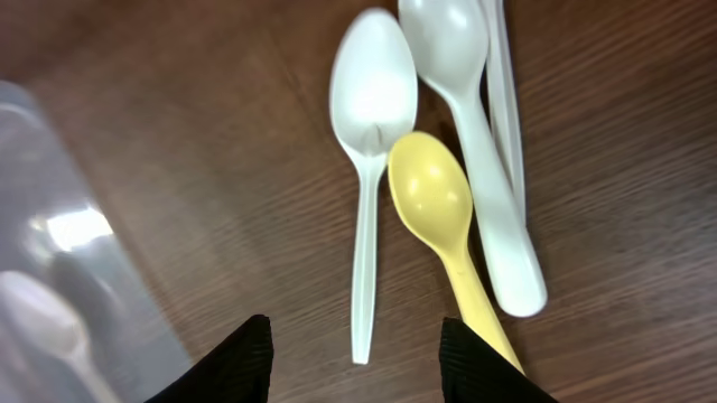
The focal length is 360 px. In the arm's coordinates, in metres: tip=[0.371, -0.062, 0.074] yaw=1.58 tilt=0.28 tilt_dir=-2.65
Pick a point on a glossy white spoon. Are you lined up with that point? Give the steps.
Glossy white spoon: at (48, 322)
Where the gripper would land: (378, 242)
Error right in the image ≈ -0.200 m
Error up in the image ≈ -0.064 m
Image right, in the arm's axes = (cos(yaw), sin(yaw)) = (cos(1.58), sin(1.58)) = (-0.009, 1.000)
Image up, in the arm's axes = (-sin(yaw), cos(yaw)) = (-1.000, -0.009)
Move = error right × image right + error up × image up = -0.200 × (-0.009, 1.000) + (-0.064) × (-1.000, -0.009) = (0.066, -0.199) m
New position = tip + move = (0.371, -0.062) + (0.066, -0.199) = (0.437, -0.261) m
Length of the move = √(0.066² + (-0.199)²) = 0.210 m
Lined up (within 0.02 m)? 0.210 ≥ 0.02, so no
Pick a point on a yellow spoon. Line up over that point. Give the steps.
Yellow spoon: at (427, 177)
Where the gripper would land: (378, 242)
Error right in the image ≈ 0.021 m
Error up in the image ≈ 0.033 m
Image right, in the arm's axes = (cos(yaw), sin(yaw)) = (cos(1.58), sin(1.58)) = (-0.009, 1.000)
Image up, in the arm's axes = (-sin(yaw), cos(yaw)) = (-1.000, -0.009)
Move = error right × image right + error up × image up = 0.021 × (-0.009, 1.000) + 0.033 × (-1.000, -0.009) = (-0.033, 0.021) m
New position = tip + move = (0.371, -0.062) + (-0.033, 0.021) = (0.338, -0.041) m
Length of the move = √((-0.033)² + 0.021²) = 0.039 m
Lined up before the move (within 0.02 m)? 0.039 ≥ 0.02, so no
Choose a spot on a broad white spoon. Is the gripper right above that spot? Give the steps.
Broad white spoon: at (374, 82)
Where the gripper would land: (378, 242)
Error right in the image ≈ -0.002 m
Error up in the image ≈ 0.072 m
Image right, in the arm's axes = (cos(yaw), sin(yaw)) = (cos(1.58), sin(1.58)) = (-0.009, 1.000)
Image up, in the arm's axes = (-sin(yaw), cos(yaw)) = (-1.000, -0.009)
Move = error right × image right + error up × image up = -0.002 × (-0.009, 1.000) + 0.072 × (-1.000, -0.009) = (-0.072, -0.003) m
New position = tip + move = (0.371, -0.062) + (-0.072, -0.003) = (0.299, -0.065) m
Length of the move = √((-0.072)² + (-0.003)²) = 0.072 m
Lined up (within 0.02 m)? 0.072 ≥ 0.02, so no
